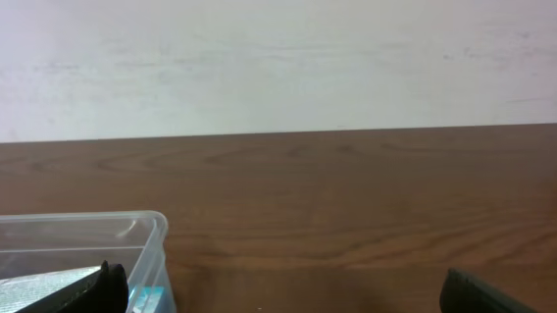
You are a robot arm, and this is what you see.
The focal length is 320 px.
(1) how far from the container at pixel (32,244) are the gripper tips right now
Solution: about 291 mm
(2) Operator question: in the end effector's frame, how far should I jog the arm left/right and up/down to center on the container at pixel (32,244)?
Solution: left 224 mm, down 102 mm
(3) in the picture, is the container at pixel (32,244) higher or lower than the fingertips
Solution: higher
